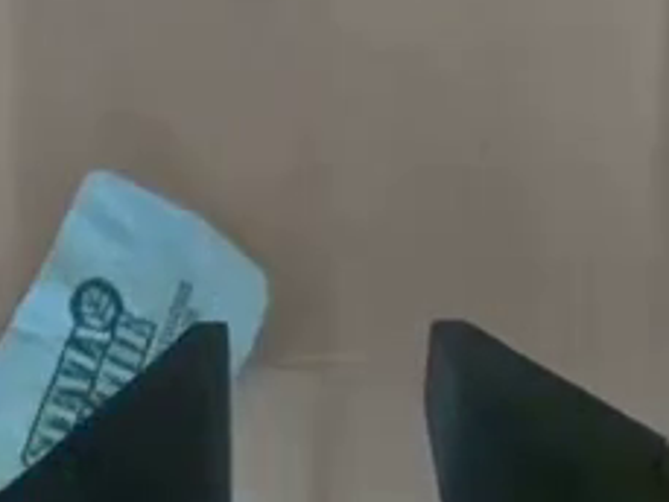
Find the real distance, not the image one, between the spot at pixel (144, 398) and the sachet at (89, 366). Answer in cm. 6.9cm or so.
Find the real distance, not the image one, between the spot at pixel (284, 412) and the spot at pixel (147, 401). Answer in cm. 7.0cm or so.
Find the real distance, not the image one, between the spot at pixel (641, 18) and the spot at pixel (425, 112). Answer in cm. 3.3cm or so.
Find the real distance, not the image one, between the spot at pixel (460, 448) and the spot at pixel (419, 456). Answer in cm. 5.7cm or so.
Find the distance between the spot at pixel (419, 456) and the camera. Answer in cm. Approximately 15.0cm.
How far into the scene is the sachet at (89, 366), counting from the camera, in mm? Around 145mm.
